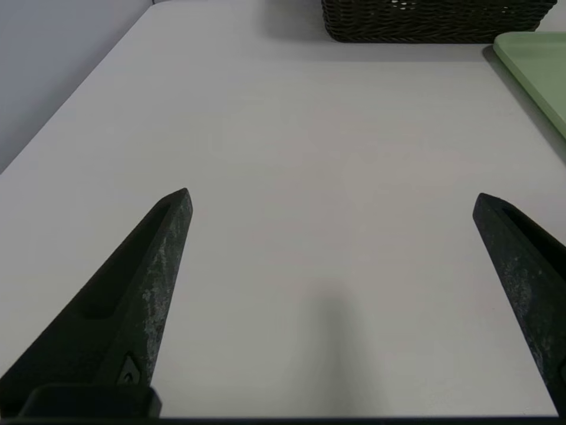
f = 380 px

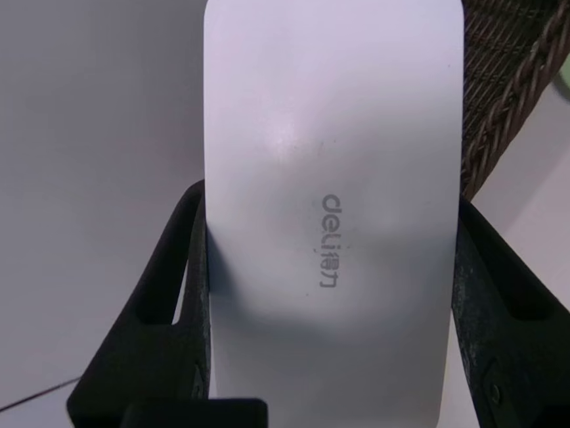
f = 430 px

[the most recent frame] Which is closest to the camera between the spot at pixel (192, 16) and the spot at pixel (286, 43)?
spot at pixel (286, 43)
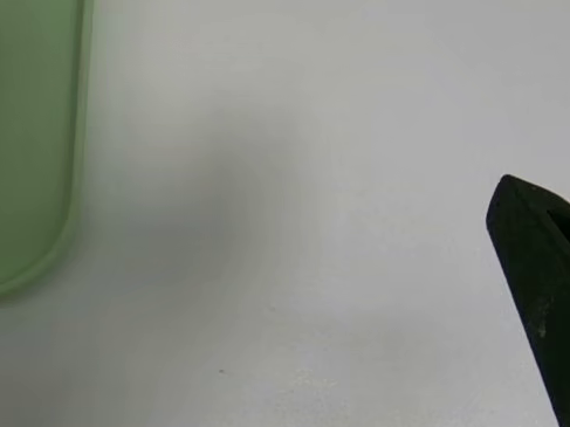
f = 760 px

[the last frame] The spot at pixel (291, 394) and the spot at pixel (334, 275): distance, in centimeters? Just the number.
4.1
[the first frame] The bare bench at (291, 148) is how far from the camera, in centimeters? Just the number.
28.9
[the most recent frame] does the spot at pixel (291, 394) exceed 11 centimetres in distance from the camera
Yes
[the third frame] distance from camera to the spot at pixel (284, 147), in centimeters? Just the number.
25.6
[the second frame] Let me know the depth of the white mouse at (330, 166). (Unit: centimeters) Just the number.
10.8
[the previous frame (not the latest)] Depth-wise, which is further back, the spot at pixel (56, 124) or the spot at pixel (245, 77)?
spot at pixel (56, 124)
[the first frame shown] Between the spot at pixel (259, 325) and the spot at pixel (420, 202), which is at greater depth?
spot at pixel (420, 202)
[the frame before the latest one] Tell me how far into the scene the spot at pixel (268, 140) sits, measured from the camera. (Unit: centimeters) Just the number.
10.9
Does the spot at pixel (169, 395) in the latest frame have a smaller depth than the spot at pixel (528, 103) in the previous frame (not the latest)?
No
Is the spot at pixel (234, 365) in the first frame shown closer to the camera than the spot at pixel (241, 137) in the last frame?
Yes
